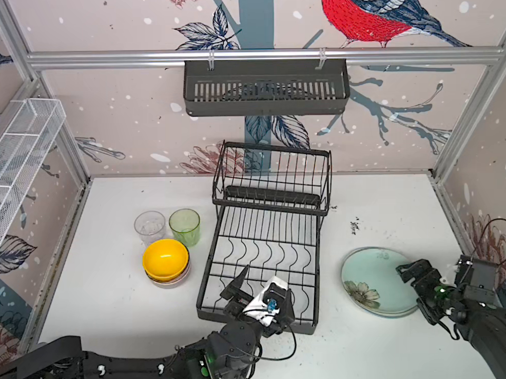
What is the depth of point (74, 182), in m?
1.248
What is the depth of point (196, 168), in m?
1.265
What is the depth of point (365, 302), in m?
0.897
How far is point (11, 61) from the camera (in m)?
0.917
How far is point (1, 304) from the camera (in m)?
0.873
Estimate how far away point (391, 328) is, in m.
0.909
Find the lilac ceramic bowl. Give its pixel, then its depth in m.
(181, 277), 0.914 m
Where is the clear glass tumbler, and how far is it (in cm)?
(149, 225), 106.8 cm
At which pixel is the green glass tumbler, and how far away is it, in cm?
(185, 224), 105.8 cm
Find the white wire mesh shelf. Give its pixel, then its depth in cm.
(3, 167), 81.8 cm
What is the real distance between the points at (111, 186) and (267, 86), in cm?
60.8
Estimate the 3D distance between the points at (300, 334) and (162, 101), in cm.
73.0
